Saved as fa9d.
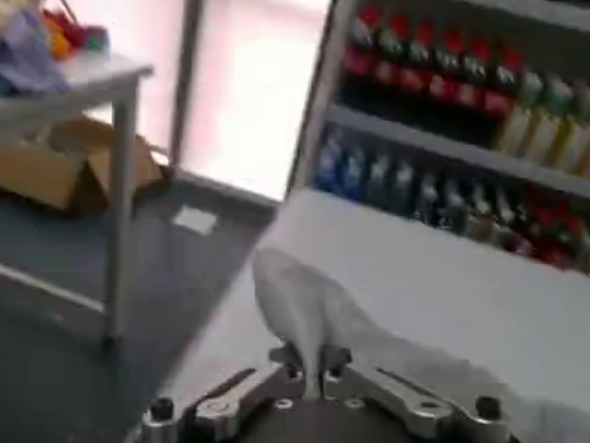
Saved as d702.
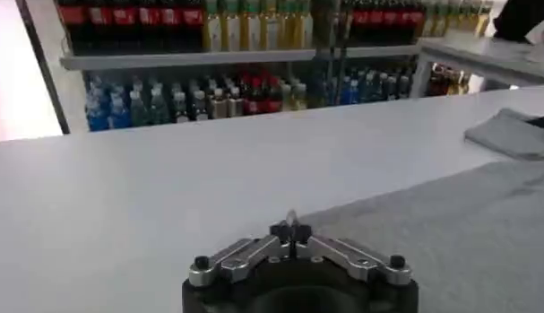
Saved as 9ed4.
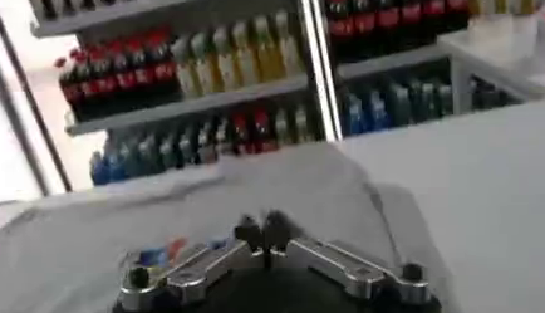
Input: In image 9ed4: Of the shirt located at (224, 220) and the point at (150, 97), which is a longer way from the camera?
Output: The point at (150, 97)
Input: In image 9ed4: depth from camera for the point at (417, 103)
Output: 138.8cm
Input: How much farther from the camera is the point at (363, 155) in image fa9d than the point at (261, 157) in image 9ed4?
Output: 80.0cm
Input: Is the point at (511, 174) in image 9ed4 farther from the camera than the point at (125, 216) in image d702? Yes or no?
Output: Yes
